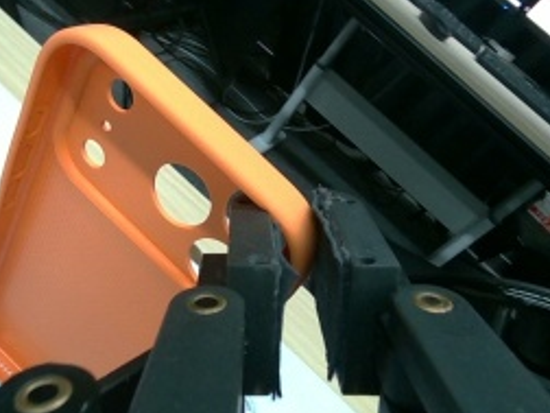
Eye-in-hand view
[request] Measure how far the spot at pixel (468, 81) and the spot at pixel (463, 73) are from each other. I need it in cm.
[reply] About 4.8 centimeters.
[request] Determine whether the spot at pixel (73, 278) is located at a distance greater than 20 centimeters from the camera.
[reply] Nope.
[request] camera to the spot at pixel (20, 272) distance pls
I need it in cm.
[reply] 15.2 centimeters or so.
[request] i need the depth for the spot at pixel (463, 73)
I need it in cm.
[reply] 102.0 centimeters.
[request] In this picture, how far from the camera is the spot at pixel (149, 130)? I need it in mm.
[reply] 94 millimeters or so.
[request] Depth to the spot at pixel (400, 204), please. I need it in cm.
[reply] 210.0 centimeters, roughly.
